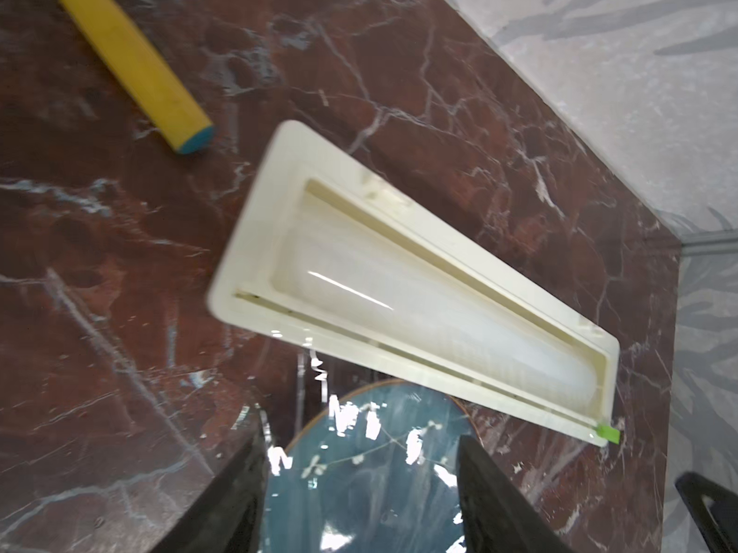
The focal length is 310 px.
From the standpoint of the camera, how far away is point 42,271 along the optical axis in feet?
0.504

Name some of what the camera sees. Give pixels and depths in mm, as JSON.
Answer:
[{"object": "long cream-white rectangular dispenser box", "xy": [399, 287], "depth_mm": 183}]

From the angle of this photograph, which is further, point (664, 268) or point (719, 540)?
point (664, 268)

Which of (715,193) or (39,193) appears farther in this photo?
(715,193)

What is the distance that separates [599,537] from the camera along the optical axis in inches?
16.64

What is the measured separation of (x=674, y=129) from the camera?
0.431 meters

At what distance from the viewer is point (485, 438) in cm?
31.7

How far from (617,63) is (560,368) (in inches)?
13.41

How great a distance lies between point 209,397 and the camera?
7.51 inches

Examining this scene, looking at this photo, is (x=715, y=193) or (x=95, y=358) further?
(x=715, y=193)

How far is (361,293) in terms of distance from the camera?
0.550 feet

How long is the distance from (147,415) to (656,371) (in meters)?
0.705

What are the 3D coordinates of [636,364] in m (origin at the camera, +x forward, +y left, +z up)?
(0.496, -0.413, -0.127)

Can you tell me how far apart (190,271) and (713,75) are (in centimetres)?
55.7

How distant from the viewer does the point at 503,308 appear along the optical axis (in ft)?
0.759

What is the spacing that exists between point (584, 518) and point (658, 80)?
20.00 inches

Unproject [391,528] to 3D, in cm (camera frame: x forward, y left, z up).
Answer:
(25.1, -1.8, -18.8)

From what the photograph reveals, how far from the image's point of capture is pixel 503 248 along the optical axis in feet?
1.114
